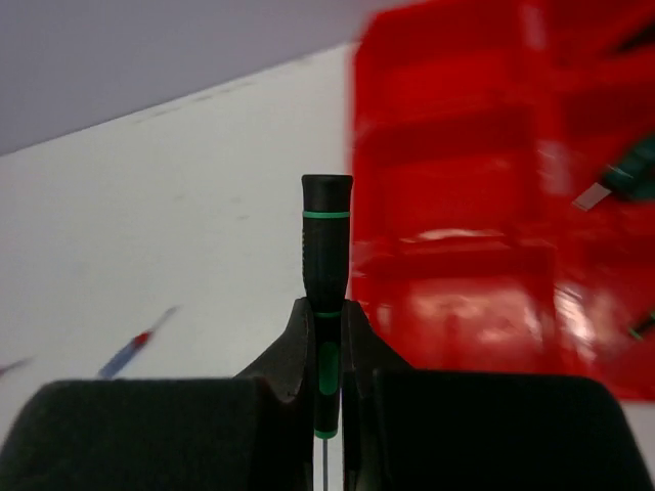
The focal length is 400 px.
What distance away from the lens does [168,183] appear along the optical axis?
0.551 metres

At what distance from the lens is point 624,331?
12.64 inches

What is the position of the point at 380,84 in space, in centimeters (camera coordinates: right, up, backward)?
(5.3, 18.4, -44.9)

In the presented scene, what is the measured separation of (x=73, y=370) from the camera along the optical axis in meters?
0.518

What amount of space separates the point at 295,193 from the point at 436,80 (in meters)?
0.201

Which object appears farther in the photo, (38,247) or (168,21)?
(38,247)

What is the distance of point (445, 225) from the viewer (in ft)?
1.297

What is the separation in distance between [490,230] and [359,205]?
0.131 m

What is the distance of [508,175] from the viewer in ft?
1.262

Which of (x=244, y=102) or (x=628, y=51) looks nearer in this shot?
(x=628, y=51)

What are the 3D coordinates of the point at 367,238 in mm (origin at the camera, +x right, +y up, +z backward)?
(31, 8, -348)

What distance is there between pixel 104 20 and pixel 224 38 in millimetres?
132

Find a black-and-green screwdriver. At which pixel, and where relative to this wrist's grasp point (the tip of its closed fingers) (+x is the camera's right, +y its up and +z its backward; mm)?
(325, 247), offset (0, 24, 26)

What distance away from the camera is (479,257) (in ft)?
1.063

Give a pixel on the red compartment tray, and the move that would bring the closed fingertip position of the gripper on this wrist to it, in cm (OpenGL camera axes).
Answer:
(481,205), offset (14.6, 6.5, -24.0)

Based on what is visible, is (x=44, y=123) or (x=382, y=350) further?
(x=44, y=123)

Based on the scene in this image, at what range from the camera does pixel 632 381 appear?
309 mm

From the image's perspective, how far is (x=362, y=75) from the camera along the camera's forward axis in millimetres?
433

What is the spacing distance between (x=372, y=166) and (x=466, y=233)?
13.3cm
